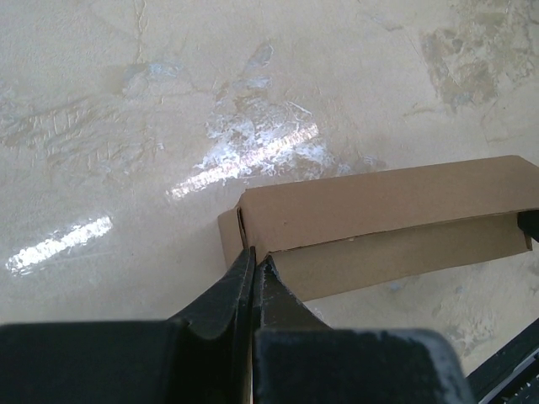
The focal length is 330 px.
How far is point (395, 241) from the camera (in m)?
0.187
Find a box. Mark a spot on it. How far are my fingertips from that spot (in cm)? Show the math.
Where the fingertips would meet: pixel (256, 259), depth ≈ 14.8 cm
Box: pixel (339, 235), depth ≈ 14.1 cm
Ahead = object depth - fingertip depth = 14.1 - 14.8 = -0.7 cm
Right of the fingertips ≈ 3.6 cm
Down from the fingertips ≈ -1.1 cm
Straight-line distance = sqrt(ahead^2 + right^2 + down^2) = sqrt((-0.7)^2 + 3.6^2 + (-1.1)^2) = 3.8 cm
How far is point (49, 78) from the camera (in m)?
0.221
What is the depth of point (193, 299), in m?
0.236
